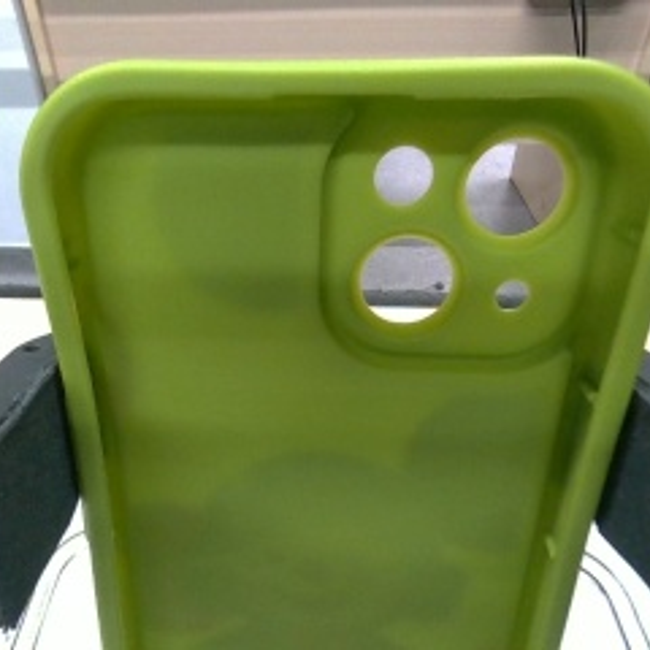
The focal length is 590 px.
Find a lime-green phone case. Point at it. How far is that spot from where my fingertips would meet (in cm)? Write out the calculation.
Where the fingertips would meet: pixel (315, 369), depth: about 11.2 cm
Lime-green phone case: pixel (345, 464), depth: about 8.7 cm
Forward = object depth - fingertip depth = 8.7 - 11.2 = -2.5 cm
Right of the fingertips: about 0.2 cm
Down from the fingertips: about 1.2 cm
Total distance = sqrt(forward^2 + right^2 + down^2) = sqrt((-2.5)^2 + 0.2^2 + 1.2^2) = 2.8 cm
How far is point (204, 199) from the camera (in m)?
0.074
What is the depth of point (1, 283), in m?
1.462
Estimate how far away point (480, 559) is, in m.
0.092
